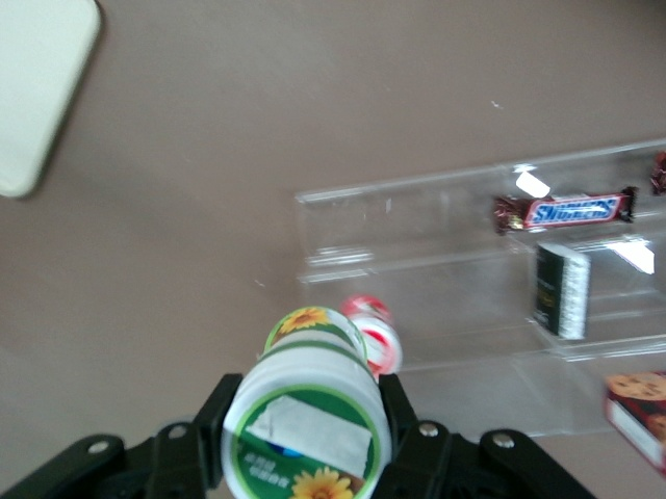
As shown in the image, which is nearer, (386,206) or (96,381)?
(386,206)

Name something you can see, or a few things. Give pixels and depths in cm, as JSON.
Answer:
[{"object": "gum", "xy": [308, 426], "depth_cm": 12.1}]

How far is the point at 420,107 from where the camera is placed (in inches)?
17.89

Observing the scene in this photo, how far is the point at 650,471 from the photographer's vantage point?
0.512 meters

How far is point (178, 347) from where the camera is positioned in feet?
1.720

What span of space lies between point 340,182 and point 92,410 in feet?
1.518

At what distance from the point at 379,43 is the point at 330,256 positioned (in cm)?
25.0

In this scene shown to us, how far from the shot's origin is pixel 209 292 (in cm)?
50.9

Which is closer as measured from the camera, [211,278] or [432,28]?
[432,28]

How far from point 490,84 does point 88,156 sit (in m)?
0.484

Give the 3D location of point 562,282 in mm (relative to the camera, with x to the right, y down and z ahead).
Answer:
(191, 27, 339)

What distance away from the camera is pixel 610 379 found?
335 mm

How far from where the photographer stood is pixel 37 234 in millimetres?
510

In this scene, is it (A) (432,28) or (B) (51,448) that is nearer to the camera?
(A) (432,28)

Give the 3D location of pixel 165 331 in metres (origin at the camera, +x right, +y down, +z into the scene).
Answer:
(-0.224, 0.106, 0.522)

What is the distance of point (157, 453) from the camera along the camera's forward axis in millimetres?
96

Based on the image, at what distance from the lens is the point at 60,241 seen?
0.510 metres

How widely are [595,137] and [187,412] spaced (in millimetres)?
610
